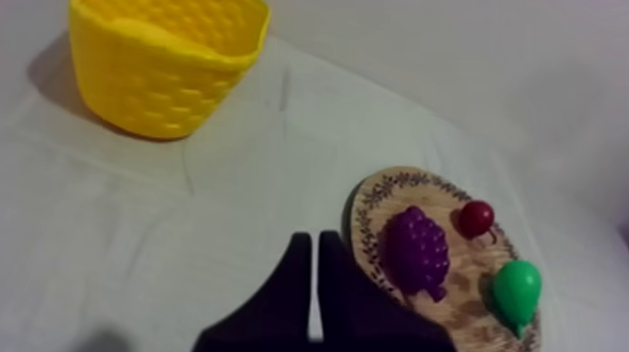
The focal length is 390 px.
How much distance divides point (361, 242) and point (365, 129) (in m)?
0.23

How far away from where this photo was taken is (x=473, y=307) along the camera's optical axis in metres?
0.42

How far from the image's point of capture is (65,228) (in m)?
0.25

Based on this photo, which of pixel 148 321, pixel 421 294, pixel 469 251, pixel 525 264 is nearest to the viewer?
pixel 148 321

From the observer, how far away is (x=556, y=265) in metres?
0.62

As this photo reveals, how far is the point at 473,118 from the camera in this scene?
767mm

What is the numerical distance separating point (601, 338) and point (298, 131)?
0.68 metres

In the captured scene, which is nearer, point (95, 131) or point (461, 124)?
point (95, 131)

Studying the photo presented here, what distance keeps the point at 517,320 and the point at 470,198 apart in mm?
216

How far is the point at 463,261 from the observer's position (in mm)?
474

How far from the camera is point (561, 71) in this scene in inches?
27.13

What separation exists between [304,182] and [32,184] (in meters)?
0.28

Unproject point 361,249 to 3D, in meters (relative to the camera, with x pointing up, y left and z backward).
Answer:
(-0.075, -0.048, -0.387)

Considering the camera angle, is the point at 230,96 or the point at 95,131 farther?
the point at 230,96

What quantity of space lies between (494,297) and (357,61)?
46.6 cm

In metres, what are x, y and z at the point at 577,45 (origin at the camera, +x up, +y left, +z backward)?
(0.280, -0.565, -0.648)

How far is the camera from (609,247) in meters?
0.90

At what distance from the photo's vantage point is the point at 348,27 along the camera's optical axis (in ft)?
2.11

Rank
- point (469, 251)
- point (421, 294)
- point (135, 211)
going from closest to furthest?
point (135, 211) → point (421, 294) → point (469, 251)

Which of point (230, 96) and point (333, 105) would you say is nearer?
point (230, 96)

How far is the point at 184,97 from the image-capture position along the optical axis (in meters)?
0.33

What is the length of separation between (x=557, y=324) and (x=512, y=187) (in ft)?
1.04

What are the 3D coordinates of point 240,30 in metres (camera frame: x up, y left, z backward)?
(0.189, 0.096, -0.467)
